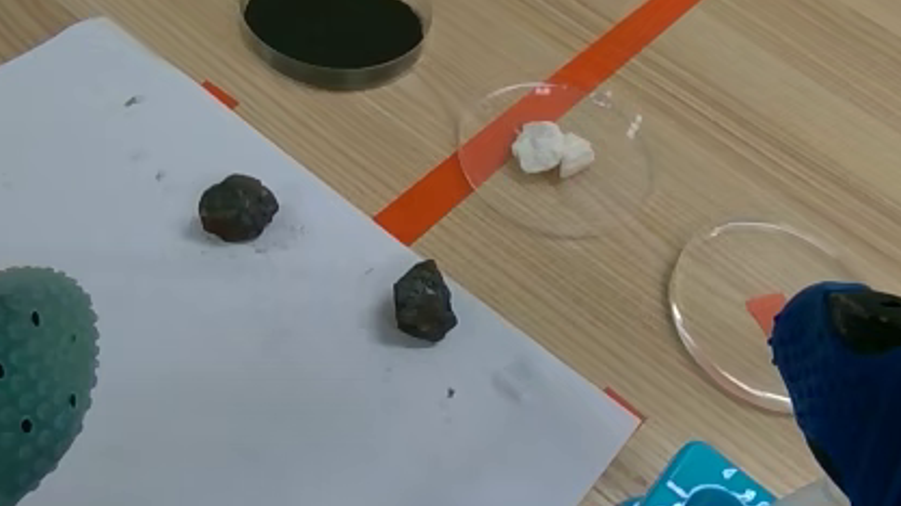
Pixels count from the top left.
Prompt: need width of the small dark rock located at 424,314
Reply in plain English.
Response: For the small dark rock located at 424,314, the width is 2.1 cm.

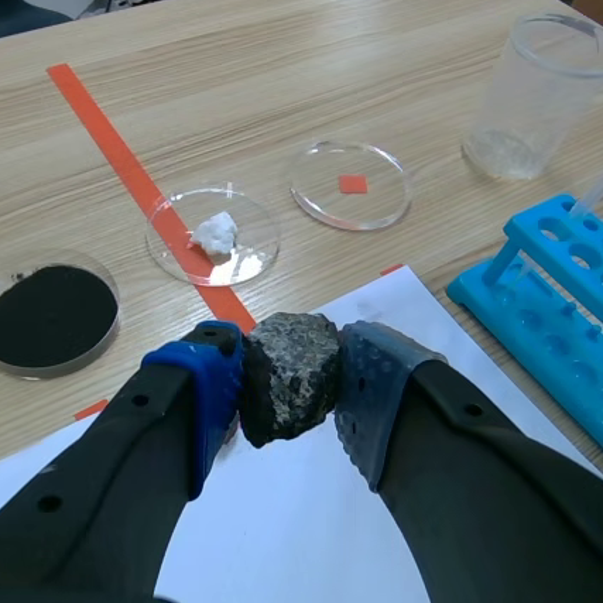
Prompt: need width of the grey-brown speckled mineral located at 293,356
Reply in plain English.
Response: For the grey-brown speckled mineral located at 293,356, the width is 2.4 cm.

